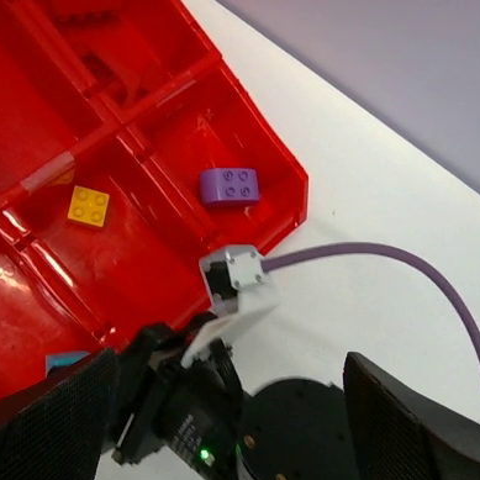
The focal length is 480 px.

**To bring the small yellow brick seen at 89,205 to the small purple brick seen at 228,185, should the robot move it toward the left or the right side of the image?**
right

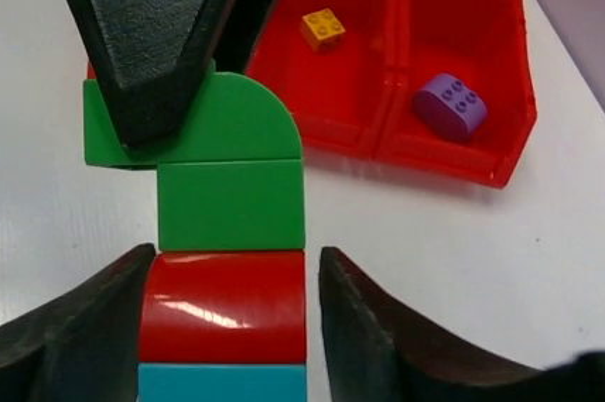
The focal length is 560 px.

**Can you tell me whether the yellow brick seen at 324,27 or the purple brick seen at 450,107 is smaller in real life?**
yellow brick

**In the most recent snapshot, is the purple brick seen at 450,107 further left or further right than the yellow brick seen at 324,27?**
right

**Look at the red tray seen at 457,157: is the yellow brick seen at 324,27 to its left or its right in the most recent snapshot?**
left

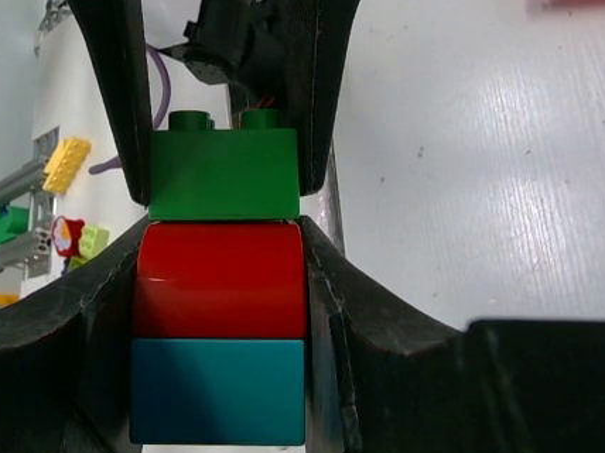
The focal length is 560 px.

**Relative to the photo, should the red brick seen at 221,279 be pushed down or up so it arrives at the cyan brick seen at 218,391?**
down

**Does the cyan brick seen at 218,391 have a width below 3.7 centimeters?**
Yes

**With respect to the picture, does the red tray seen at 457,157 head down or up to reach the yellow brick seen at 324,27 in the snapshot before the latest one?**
up

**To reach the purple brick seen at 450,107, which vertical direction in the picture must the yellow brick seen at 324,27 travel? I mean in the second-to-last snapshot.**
down

